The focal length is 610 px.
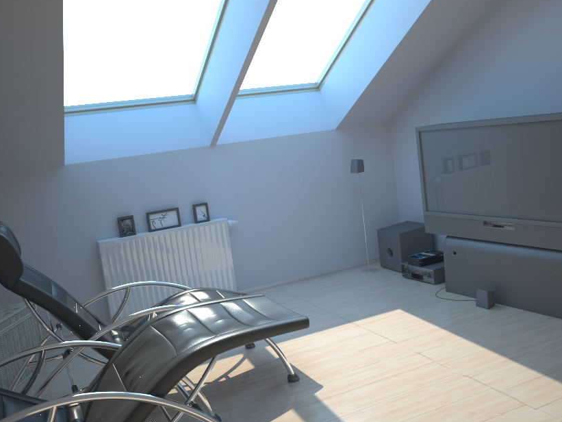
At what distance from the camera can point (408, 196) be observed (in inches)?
258

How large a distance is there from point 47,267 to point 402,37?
3.63 m

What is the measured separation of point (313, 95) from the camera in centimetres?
648

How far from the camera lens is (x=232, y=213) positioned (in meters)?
5.96

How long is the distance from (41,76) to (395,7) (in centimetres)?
288

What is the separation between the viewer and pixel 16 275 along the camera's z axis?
3.18 meters

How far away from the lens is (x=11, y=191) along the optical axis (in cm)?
514

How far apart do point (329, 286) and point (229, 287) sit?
3.20 feet

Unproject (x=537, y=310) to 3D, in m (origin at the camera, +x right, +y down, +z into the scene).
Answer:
(1.90, 0.74, 4.48)

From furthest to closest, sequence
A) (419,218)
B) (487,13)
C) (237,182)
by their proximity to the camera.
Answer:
(419,218) > (237,182) > (487,13)

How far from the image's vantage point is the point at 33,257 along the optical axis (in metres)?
5.25

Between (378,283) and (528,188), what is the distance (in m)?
1.88

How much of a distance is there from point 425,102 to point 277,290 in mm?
2381

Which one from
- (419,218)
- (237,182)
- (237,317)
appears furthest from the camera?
(419,218)

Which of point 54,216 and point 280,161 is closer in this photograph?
point 54,216

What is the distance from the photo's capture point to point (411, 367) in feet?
12.6

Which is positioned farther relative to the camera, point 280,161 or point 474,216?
point 280,161

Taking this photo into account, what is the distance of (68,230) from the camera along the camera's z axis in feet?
17.6

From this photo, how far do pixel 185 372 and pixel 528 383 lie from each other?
78.6 inches

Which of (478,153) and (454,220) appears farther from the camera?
(454,220)

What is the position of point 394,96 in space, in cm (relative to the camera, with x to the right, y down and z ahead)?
(114, -115, 608)

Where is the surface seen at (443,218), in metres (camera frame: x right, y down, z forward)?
(1.41, 0.07, 5.23)

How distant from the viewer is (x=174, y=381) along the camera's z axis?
2564 millimetres
